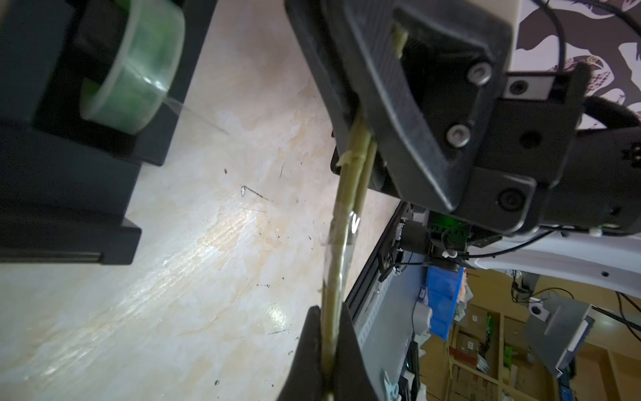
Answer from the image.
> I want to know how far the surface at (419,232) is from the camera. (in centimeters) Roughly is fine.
Close to 46cm.
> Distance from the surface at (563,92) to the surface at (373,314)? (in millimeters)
Roughly 443mm.
